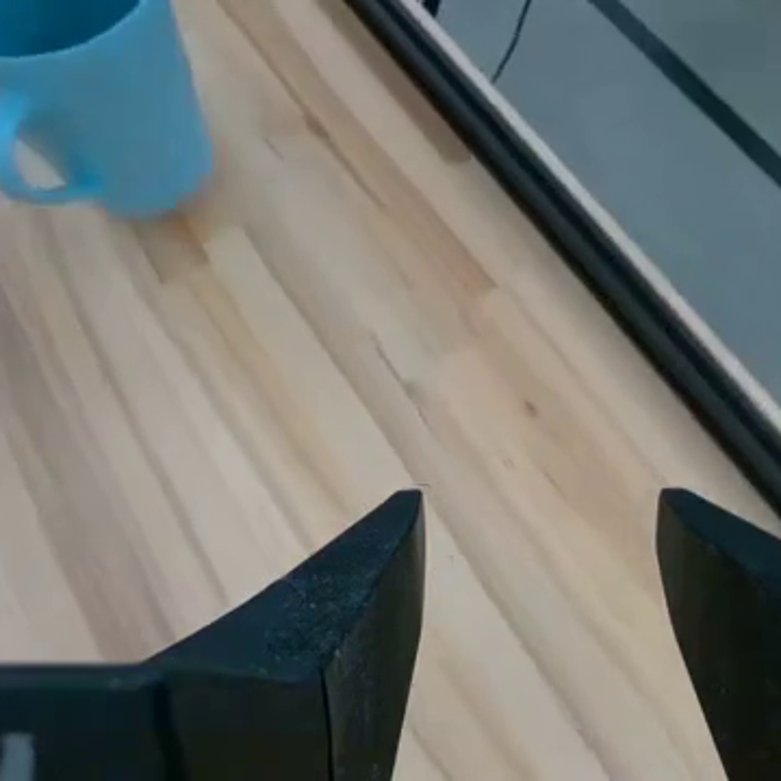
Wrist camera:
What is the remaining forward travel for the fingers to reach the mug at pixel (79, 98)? Projected onto the approach axis, the distance from the fingertips to the mug at pixel (79, 98) comes to 192 mm.
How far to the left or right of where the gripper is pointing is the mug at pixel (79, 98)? The off-center distance of the mug at pixel (79, 98) from the gripper centerline is 167 mm left.
